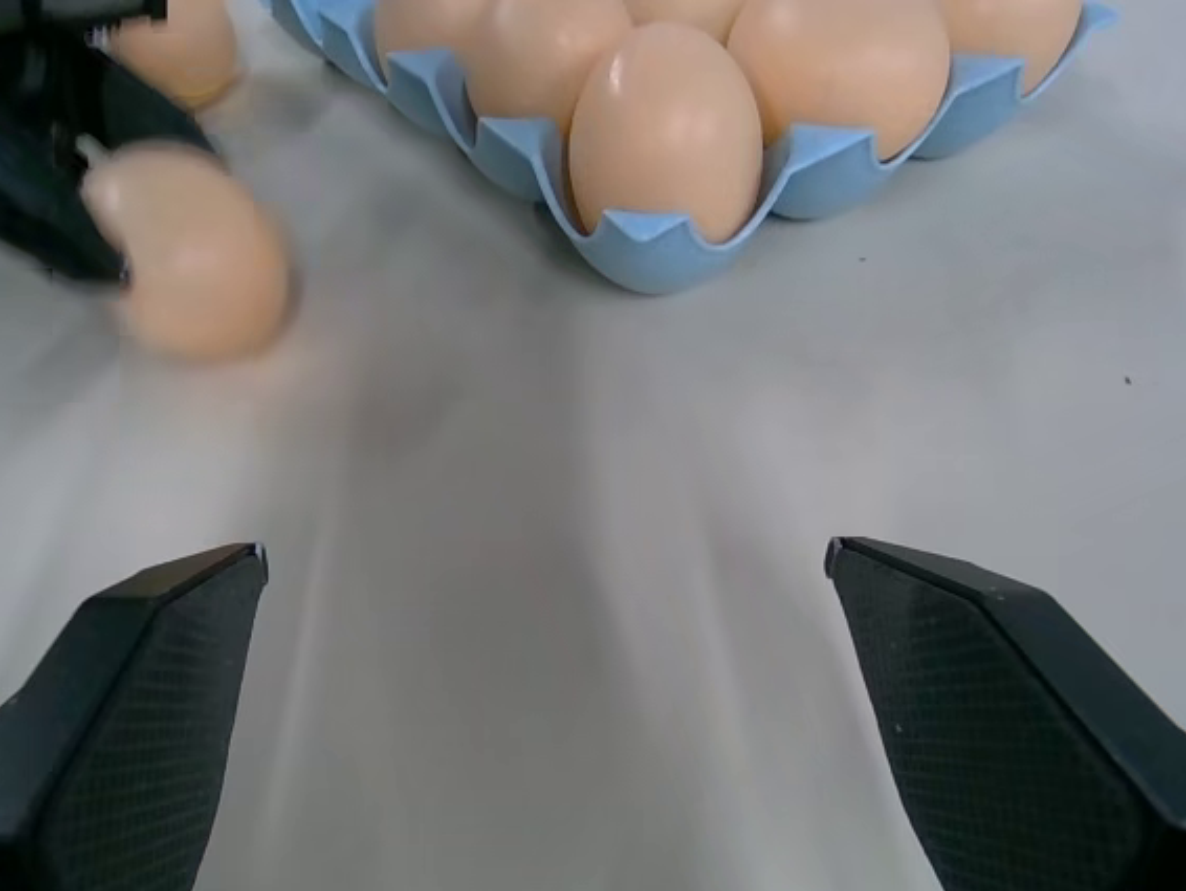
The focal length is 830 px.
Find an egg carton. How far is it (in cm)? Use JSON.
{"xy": [822, 168], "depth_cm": 16.9}
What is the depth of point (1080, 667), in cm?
6.6
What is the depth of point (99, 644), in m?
0.069
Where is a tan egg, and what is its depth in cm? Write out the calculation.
Location: (208, 298)
Opposite edges: (131, 268), (272, 223)
Size in pixels = √((272 − 131)² + (268 − 223)²) = 148 px
Actual size ≈ 3.2 cm
Depth = focal length × actual size / size in pixels = 830 × 3.2 / 148 = 17.9 cm
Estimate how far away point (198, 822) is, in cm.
7.9
